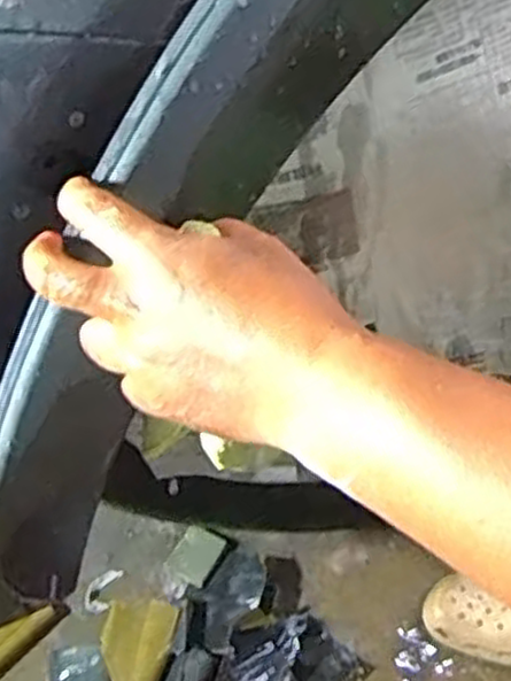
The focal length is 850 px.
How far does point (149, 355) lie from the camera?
368mm

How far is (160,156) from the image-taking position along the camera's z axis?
41.4 cm

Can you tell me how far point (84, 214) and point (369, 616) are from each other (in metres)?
0.90

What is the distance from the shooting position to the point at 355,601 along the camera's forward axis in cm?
114.6

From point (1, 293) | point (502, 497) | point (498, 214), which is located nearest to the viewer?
point (502, 497)

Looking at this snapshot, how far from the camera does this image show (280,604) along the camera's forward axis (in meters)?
1.12

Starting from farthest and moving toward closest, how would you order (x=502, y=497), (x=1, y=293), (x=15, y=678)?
(x=15, y=678) → (x=1, y=293) → (x=502, y=497)

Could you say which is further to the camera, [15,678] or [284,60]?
[15,678]

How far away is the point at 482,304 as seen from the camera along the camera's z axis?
83.0cm

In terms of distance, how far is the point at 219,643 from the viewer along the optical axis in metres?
1.09

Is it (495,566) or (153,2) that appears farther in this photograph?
(153,2)

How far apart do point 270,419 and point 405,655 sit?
887 mm

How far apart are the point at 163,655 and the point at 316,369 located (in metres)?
0.87

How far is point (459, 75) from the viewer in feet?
2.07

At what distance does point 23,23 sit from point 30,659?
0.92 meters

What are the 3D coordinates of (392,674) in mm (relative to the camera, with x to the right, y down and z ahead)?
(181, 442, 1093)

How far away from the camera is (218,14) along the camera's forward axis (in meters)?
0.40

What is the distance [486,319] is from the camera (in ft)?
2.76

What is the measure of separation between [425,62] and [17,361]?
367 mm

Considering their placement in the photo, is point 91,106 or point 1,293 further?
point 1,293

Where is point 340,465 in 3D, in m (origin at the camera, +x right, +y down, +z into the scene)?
(0.032, 0.047, 0.316)

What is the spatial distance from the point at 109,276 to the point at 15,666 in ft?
2.94

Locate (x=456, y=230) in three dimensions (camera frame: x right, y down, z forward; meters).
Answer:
(0.176, -0.096, 0.752)
